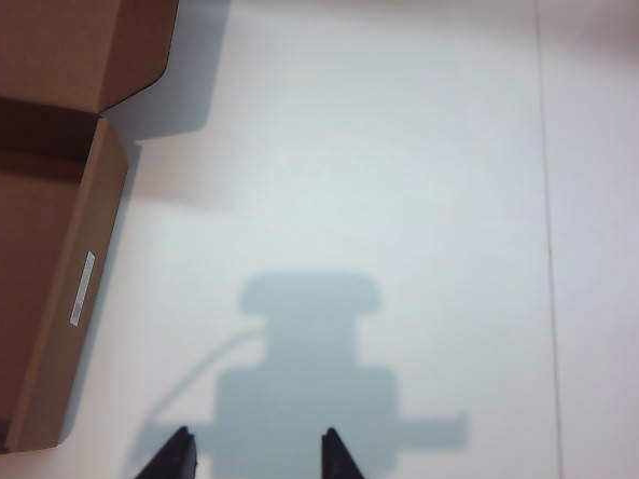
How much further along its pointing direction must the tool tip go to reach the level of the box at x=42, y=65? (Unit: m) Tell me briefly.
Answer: Around 0.244m to go.
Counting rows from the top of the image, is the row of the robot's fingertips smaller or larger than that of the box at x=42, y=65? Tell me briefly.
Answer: The row number is larger for the robot's fingertips.
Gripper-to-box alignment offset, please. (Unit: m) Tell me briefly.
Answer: Just 0.153m left and 0.026m up.
